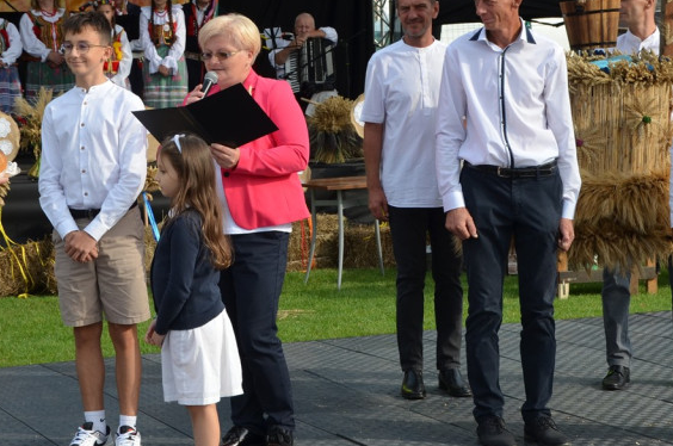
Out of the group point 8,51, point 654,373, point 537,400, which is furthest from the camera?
point 8,51

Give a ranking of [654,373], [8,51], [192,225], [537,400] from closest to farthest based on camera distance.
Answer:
[192,225]
[537,400]
[654,373]
[8,51]

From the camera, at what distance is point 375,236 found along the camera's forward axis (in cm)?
1010

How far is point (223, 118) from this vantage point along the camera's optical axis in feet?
13.9

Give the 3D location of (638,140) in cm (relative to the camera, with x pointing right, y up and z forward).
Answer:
(126, 35, 523)

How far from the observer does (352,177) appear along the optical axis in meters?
9.49

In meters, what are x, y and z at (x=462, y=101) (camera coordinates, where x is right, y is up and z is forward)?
(0.48, 0.46, 4.73)

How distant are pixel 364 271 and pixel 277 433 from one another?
541cm

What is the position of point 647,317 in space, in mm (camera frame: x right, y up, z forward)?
(1783, -542, 7239)

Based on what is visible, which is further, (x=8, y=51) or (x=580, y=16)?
(x=8, y=51)

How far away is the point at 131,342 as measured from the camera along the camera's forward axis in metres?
4.57

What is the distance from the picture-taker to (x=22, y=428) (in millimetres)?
5071

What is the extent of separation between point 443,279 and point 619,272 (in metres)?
0.75

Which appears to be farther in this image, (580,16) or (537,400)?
(580,16)

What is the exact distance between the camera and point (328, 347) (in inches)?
261

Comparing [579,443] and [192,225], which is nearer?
[192,225]

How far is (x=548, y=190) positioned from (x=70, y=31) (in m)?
1.84

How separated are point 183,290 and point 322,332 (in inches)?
133

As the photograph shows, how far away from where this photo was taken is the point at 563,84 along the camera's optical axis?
4.68 m

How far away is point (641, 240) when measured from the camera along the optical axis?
5174mm

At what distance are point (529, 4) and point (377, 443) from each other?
25.0 ft

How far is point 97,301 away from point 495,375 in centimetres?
150

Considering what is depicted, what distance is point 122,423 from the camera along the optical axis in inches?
180
